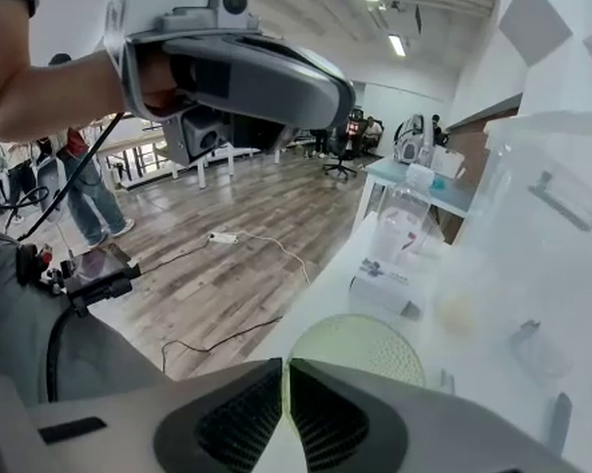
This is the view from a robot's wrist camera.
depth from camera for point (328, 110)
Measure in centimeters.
8.8
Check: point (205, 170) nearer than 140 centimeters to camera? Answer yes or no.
no
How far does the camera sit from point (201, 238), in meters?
1.616
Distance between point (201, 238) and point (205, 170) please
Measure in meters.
1.959
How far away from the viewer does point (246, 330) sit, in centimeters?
99.9
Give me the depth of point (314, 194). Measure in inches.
104.0
